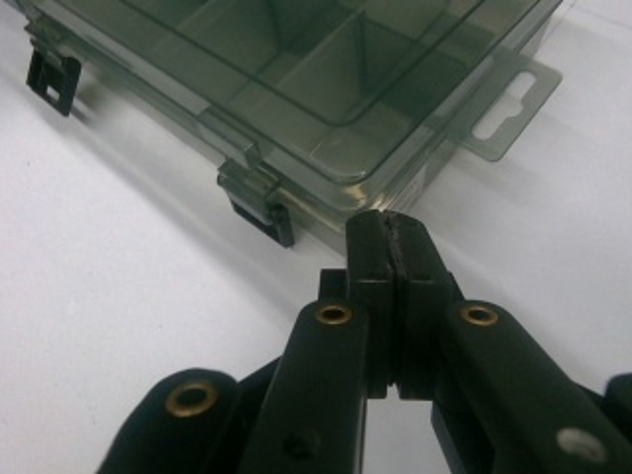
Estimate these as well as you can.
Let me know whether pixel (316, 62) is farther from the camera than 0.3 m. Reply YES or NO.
NO
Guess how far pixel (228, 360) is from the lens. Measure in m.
approx. 0.147 m
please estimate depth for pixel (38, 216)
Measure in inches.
approx. 7.2 in
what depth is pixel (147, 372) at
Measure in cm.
approx. 15.0 cm
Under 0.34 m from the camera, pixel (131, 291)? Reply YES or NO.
YES
